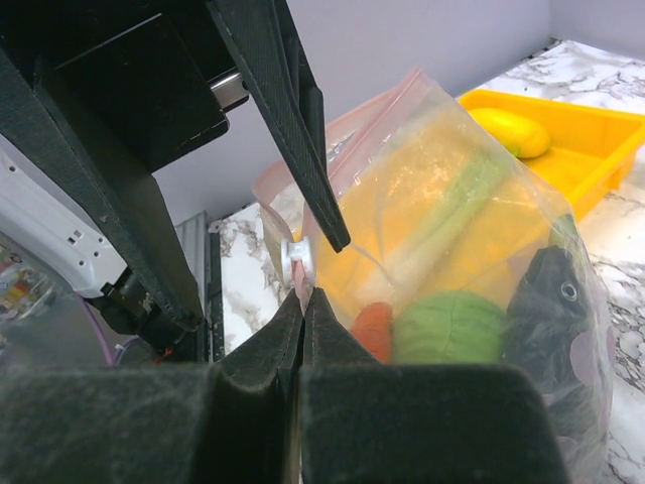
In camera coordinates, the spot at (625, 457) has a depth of 287 millimeters.
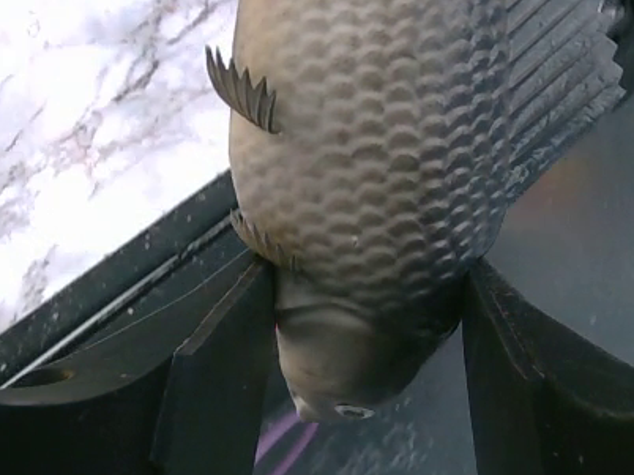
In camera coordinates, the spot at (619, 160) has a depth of 501 millimeters.
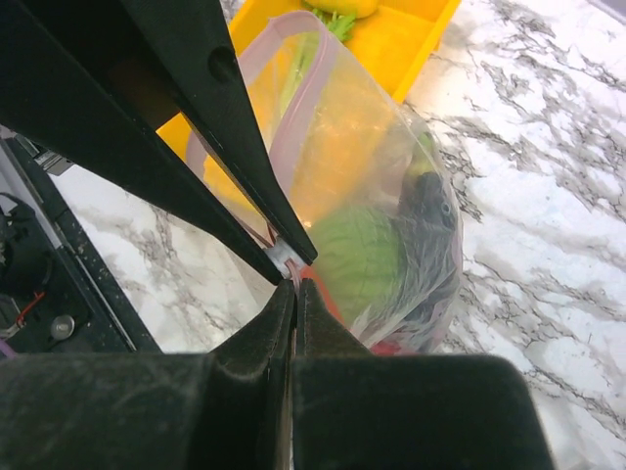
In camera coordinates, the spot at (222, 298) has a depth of 450 millimeters.
